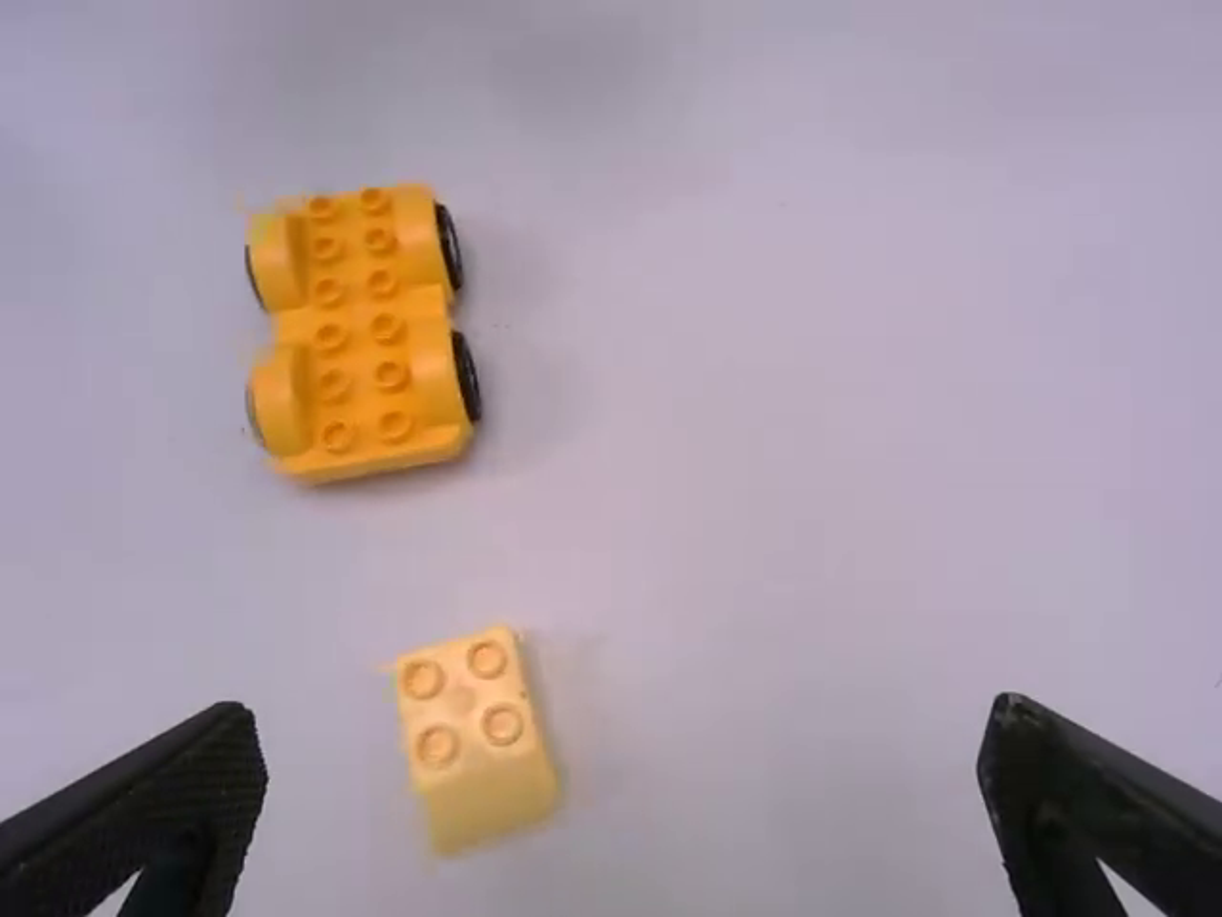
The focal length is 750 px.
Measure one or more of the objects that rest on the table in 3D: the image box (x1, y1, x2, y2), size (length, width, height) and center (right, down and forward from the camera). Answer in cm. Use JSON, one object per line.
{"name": "light yellow toy block", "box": [393, 627, 559, 854], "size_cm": [4.5, 3.1, 2.9], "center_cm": [-3.2, 6.9, 18.3]}
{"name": "orange toy car base", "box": [246, 185, 481, 481], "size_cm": [8.7, 5.9, 3.6], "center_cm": [-7.1, -3.6, 22.4]}

